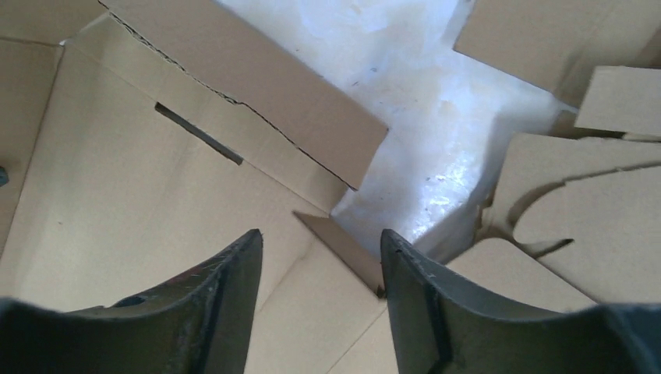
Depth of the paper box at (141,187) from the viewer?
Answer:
Approx. 8.8 inches.
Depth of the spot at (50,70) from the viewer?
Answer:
Approx. 8.2 inches.
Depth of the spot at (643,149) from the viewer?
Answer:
Approx. 5.8 inches.
